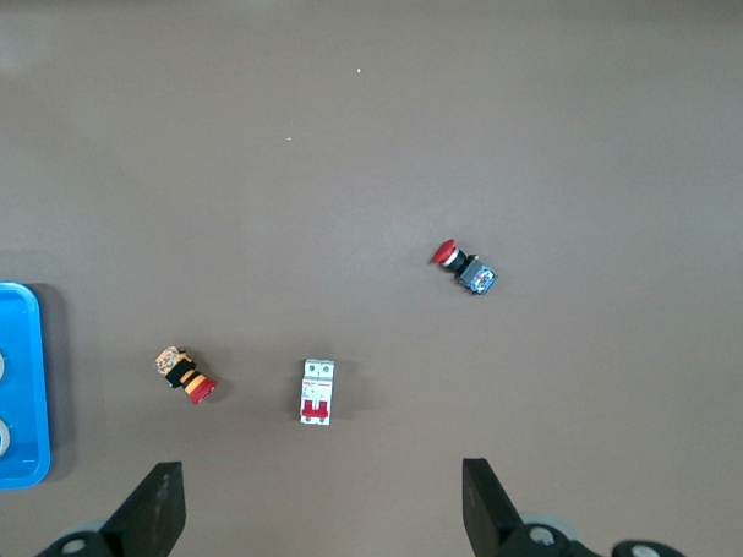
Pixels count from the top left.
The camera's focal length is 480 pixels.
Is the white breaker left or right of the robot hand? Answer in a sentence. Relative to my fingers, the white breaker is on my left.
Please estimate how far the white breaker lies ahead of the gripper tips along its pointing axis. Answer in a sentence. Along the tool axis, the white breaker sits beyond the tool tip by 41.6cm.
